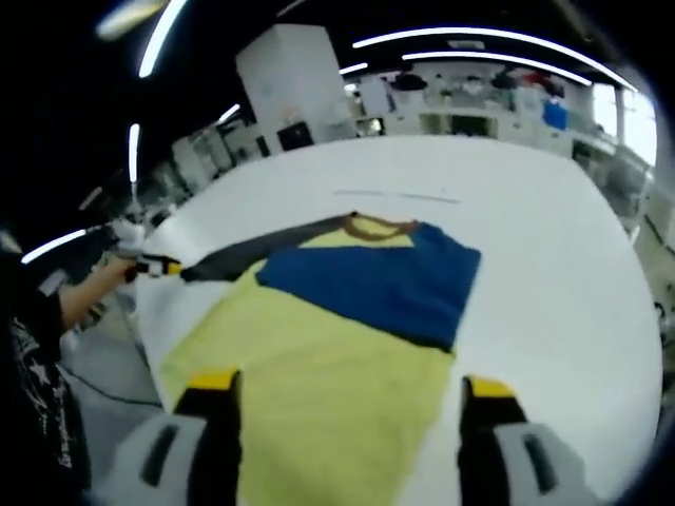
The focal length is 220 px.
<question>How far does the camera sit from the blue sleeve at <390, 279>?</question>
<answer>approximately 10.5 in</answer>
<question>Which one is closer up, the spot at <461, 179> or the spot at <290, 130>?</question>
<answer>the spot at <461, 179></answer>
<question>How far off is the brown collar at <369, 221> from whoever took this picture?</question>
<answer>approximately 14.7 in</answer>
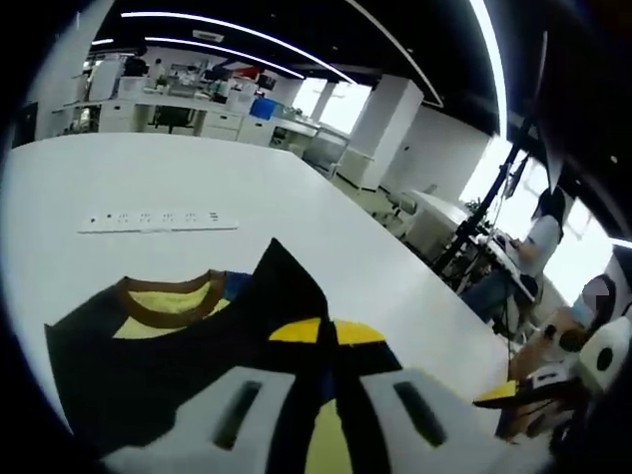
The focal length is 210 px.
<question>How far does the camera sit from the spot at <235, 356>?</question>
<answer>approximately 6.3 in</answer>
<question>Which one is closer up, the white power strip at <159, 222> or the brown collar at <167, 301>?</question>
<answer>the brown collar</answer>
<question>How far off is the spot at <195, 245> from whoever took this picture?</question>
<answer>approximately 10.6 in</answer>
